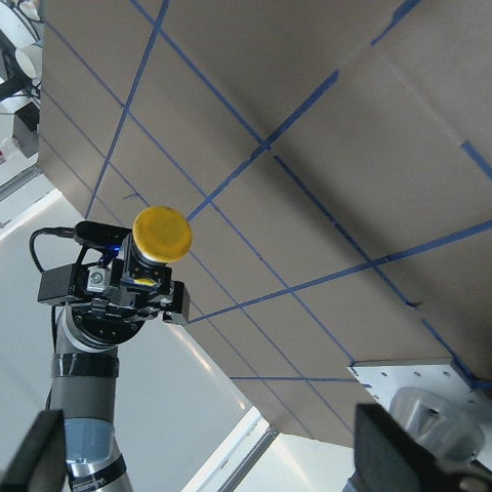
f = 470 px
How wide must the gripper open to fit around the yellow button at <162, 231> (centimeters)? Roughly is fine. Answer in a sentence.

Width-wise, the yellow button at <162, 231> comes in at 4 cm.

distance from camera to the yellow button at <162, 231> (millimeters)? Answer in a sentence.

In this image, the depth of the yellow button at <162, 231> is roughly 317 mm.

